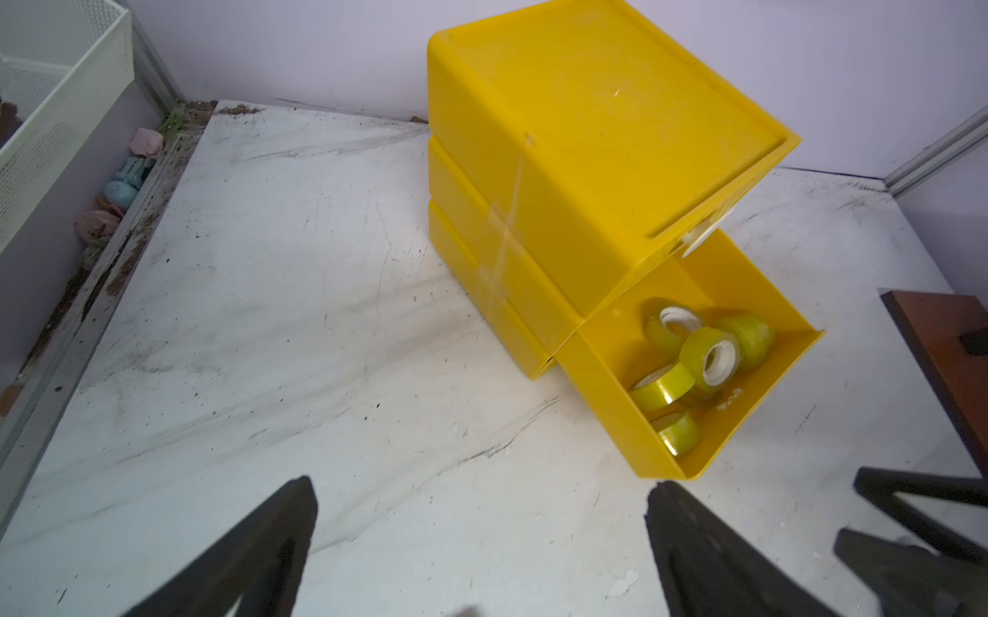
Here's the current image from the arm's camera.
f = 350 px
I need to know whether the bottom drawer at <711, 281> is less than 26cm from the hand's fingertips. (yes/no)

No

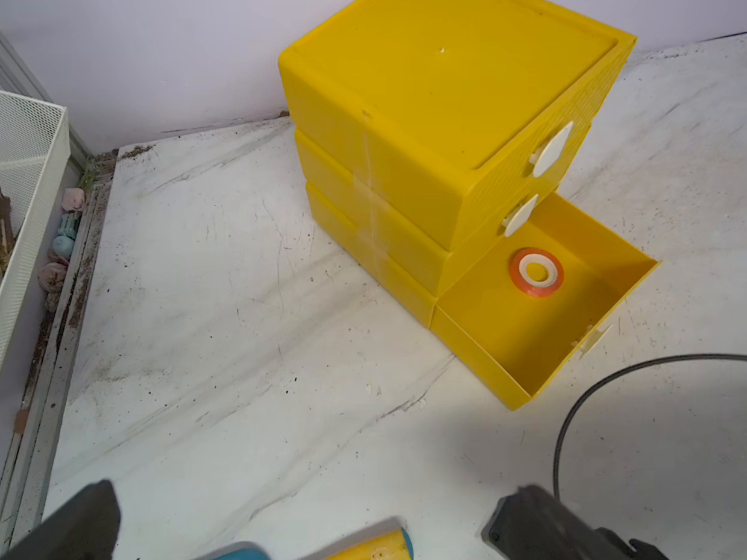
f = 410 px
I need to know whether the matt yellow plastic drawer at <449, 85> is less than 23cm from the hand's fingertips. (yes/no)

No

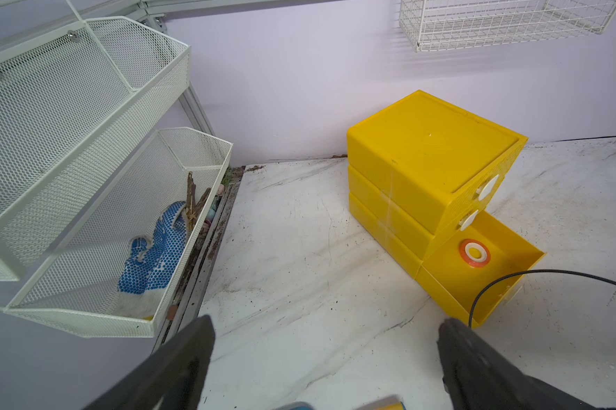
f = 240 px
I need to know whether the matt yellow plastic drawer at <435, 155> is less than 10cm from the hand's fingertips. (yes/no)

No

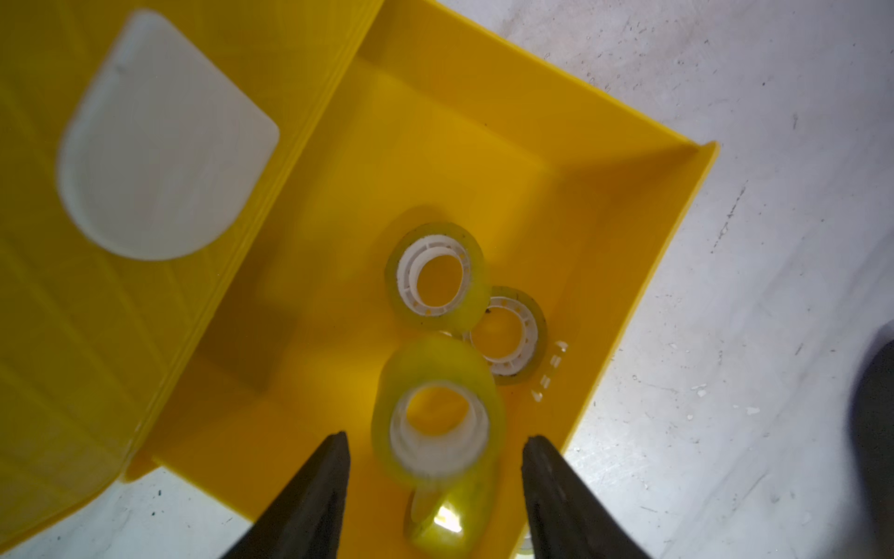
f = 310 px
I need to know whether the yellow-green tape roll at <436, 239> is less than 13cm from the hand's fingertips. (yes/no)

Yes

